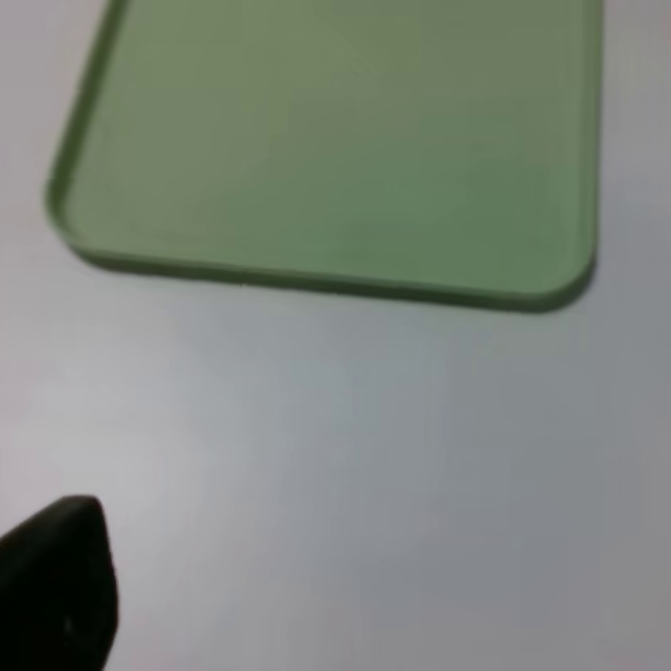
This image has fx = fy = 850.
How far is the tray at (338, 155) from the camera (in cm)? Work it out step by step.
True span: about 26.8 cm
Opposite edges: (63, 142), (597, 156)
Span in the image = sqrt((597 - 63)^2 + (156 - 142)^2) = 534 px
Depth = focal length * true span / span in the image = 850 * 26.8 / 534 = 42.7 cm
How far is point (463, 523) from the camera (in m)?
0.36
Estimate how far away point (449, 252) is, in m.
0.41
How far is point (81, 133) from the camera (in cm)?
42.9
